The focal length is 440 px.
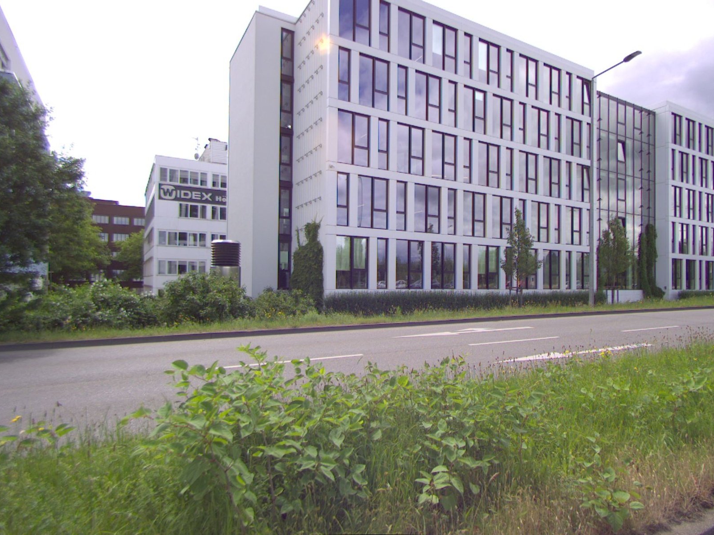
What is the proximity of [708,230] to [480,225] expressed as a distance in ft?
111

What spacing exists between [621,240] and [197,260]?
153ft

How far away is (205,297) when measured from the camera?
16.9 metres

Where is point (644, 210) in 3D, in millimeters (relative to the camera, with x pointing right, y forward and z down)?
(29367, 43702, -5641)

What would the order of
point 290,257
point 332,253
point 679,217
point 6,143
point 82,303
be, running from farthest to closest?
point 679,217, point 290,257, point 332,253, point 82,303, point 6,143

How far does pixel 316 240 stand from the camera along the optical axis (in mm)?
25707

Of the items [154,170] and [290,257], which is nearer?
[290,257]

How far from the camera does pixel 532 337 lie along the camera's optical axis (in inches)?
409

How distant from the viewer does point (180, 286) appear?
17.1 m

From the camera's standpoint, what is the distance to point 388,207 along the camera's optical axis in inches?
1059

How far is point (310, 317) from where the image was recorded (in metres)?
12.6

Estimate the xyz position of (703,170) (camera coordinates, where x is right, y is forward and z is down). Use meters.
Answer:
(37.53, 46.06, -10.14)

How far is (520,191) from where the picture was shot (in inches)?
1275

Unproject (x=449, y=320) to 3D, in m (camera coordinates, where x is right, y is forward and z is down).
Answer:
(2.92, 13.74, 1.62)

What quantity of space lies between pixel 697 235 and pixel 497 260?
30.1 m

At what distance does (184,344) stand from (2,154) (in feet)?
16.7

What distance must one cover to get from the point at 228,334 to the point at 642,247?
147 feet

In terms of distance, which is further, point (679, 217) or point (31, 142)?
point (679, 217)

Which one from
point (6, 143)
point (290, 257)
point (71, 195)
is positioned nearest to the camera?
point (6, 143)

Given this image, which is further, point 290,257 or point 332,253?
point 290,257

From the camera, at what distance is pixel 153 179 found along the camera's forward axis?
176 feet

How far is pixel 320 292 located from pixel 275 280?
5460mm

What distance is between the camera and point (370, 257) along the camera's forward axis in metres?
26.3
